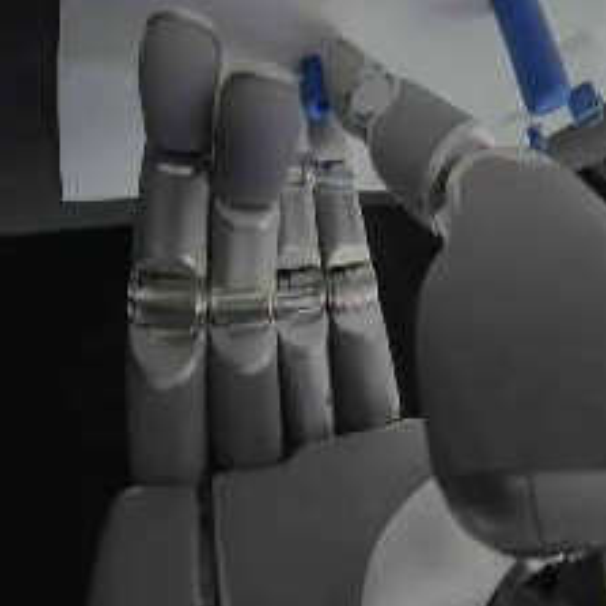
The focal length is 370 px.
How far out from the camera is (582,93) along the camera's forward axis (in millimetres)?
178

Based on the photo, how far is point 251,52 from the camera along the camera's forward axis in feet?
0.401

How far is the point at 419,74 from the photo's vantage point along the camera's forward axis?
158 millimetres

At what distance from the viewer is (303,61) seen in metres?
0.130

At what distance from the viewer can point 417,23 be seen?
12.2 cm

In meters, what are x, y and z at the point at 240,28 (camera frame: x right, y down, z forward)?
(-0.025, -0.072, 0.109)

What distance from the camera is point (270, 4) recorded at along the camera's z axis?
10.2 cm

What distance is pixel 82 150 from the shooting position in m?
0.150

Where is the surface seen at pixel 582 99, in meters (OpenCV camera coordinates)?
(0.187, -0.107, 0.179)

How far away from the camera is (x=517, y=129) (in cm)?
25.6

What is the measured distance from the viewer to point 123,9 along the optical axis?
8.8cm

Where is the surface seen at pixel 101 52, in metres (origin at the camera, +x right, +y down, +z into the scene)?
(-0.070, -0.060, 0.101)
